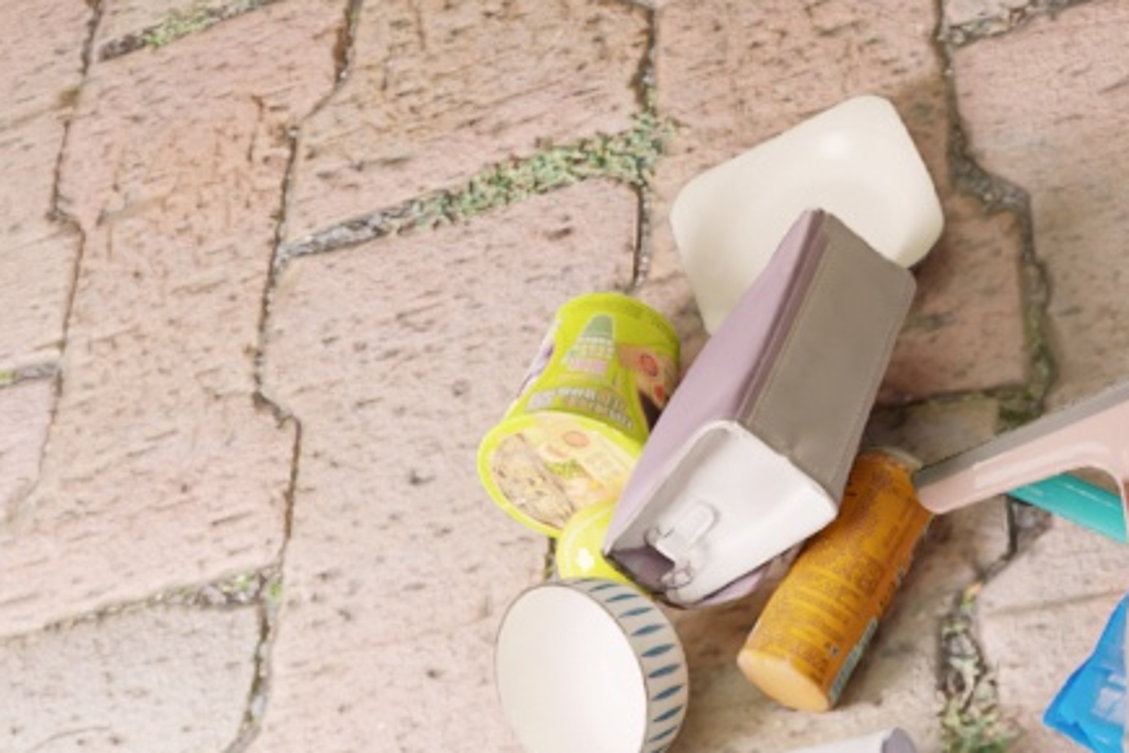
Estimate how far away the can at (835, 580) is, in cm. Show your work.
Edges: (910, 459), (774, 700)
True size ≈ 15.1 cm
Size in the image = sqrt((910 - 774)^2 + (700 - 459)^2) = 277 px
Focal length ≈ 2380 px
Distance = focal length * true size / size in the image = 2380 * 15.1 / 277 = 129.7 cm
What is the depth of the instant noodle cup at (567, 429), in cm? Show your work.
Edges: (648, 304), (518, 521)
True size ≈ 15.1 cm
Size in the image = sqrt((648 - 518)^2 + (521 - 304)^2) = 253 px
Distance = focal length * true size / size in the image = 2380 * 15.1 / 253 = 142.0 cm
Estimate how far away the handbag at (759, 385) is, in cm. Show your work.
Edges: (871, 245), (665, 604)
True size ≈ 22.9 cm
Size in the image = sqrt((871 - 665)^2 + (604 - 245)^2) = 414 px
Distance = focal length * true size / size in the image = 2380 * 22.9 / 414 = 131.6 cm
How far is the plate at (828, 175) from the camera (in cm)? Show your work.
Edges: (678, 257), (927, 166)
True size ≈ 16.3 cm
Size in the image = sqrt((927 - 678)^2 + (257 - 166)^2) = 265 px
Distance = focal length * true size / size in the image = 2380 * 16.3 / 265 = 146.4 cm
